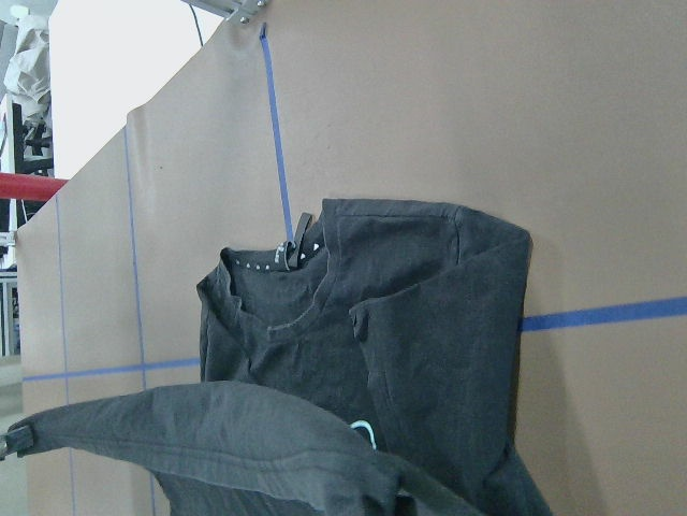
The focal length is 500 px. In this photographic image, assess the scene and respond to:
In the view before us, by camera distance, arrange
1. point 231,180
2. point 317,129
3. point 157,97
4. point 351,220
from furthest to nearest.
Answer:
point 157,97 > point 231,180 > point 317,129 > point 351,220

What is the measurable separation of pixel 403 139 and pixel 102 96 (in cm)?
102.9

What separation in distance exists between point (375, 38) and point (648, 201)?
0.871 ft

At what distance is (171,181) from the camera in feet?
2.332

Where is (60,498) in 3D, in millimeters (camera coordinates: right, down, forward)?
(-616, 524, 1070)

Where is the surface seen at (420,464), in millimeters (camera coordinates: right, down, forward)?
(59, 163, 389)

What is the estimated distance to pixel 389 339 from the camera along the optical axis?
0.410 meters

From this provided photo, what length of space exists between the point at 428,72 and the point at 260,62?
0.239 metres

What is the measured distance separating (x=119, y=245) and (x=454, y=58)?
0.672 metres

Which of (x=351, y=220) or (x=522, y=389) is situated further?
(x=351, y=220)

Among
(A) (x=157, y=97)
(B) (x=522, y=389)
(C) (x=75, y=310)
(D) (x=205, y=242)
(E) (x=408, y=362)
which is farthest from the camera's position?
(C) (x=75, y=310)

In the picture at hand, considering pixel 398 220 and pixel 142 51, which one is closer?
pixel 398 220

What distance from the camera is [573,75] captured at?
317 mm

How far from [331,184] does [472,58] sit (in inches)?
6.75

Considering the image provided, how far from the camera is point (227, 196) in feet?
1.989

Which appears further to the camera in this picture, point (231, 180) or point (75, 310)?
point (75, 310)

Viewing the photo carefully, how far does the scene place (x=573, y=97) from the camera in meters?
0.316

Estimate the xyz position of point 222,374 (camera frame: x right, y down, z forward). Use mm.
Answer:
(-144, 139, 586)

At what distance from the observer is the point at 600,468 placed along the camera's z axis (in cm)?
30.2

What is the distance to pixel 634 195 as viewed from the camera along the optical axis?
11.45 inches

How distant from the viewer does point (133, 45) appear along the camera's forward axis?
3.478 ft

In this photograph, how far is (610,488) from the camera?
298 millimetres

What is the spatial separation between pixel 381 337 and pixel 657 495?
0.692ft
